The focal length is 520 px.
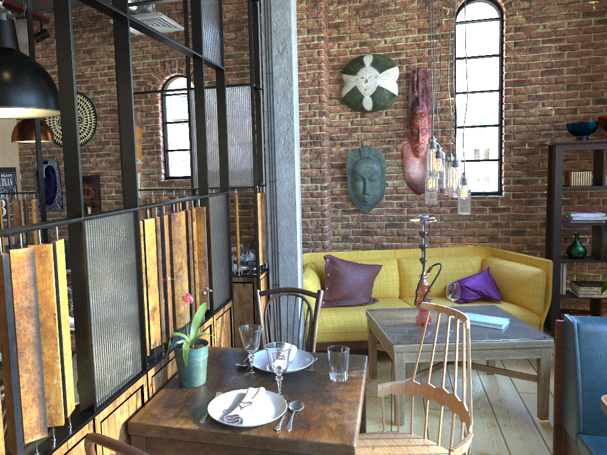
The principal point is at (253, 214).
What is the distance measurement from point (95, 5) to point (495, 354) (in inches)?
110

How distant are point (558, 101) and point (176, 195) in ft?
11.9

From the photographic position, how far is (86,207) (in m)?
5.64

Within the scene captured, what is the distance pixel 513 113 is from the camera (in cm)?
458

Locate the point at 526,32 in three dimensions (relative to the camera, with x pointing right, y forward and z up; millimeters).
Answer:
(2342, 4503, 1567)

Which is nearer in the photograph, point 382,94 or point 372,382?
point 372,382

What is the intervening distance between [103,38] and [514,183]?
4.30m

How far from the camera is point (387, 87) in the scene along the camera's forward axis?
4716 mm

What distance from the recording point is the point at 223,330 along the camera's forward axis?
109 inches

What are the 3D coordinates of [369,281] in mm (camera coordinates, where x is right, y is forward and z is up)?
(962, 4336, -562)

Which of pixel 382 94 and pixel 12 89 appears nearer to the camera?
pixel 12 89

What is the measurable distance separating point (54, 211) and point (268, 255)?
3.13 metres

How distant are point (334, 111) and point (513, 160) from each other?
1654mm

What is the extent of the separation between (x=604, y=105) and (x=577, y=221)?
1032 millimetres

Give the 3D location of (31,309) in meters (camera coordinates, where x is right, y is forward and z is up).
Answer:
(-0.56, 1.33, -0.24)

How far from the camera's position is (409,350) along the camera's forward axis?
302 centimetres

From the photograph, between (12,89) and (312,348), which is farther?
(312,348)

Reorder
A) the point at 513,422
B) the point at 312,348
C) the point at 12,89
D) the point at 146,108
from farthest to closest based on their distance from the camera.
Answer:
the point at 146,108 → the point at 513,422 → the point at 312,348 → the point at 12,89

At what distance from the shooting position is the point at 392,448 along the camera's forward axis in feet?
6.70

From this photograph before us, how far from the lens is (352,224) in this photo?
16.5 feet

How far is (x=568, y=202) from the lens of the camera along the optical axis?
4.53 meters

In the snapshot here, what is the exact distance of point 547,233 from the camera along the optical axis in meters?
4.50

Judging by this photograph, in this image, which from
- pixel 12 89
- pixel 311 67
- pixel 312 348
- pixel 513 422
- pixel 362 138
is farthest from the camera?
pixel 362 138
